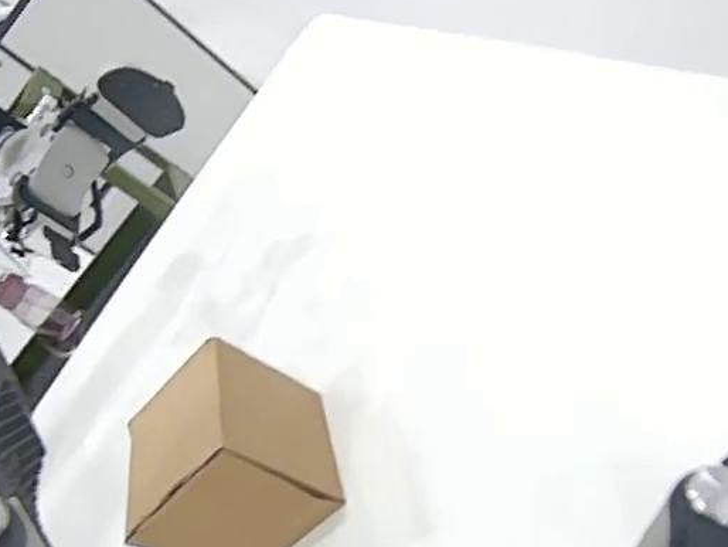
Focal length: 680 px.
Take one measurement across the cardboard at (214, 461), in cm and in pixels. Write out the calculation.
Real span ≈ 11.3 cm
Edge pixels: (150, 399), (297, 540)
Apparent span = √((297 − 150)² + (540 − 399)²) = 204 px
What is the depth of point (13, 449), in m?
0.095
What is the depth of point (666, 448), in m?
0.240
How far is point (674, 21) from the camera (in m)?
1.264
